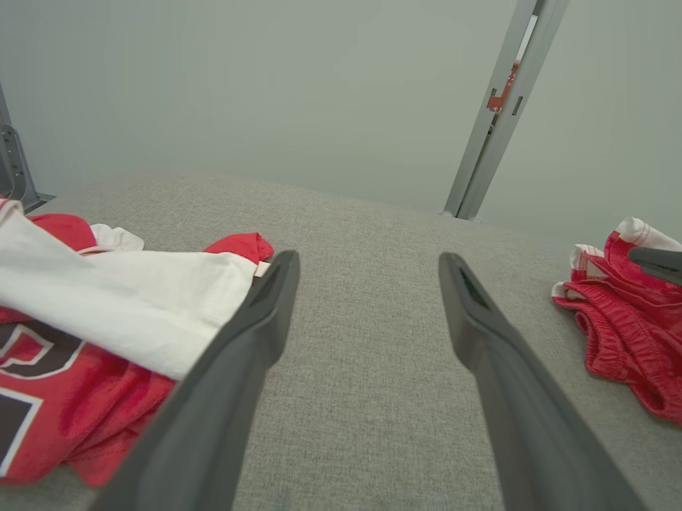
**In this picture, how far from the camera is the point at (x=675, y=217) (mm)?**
Depth: 710 mm.

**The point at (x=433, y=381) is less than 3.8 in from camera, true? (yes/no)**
no

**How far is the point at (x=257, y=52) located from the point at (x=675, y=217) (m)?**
Somewhere around 0.942 m.

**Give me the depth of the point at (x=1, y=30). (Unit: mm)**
Its depth is about 653 mm.

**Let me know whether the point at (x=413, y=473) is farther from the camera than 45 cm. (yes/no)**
no

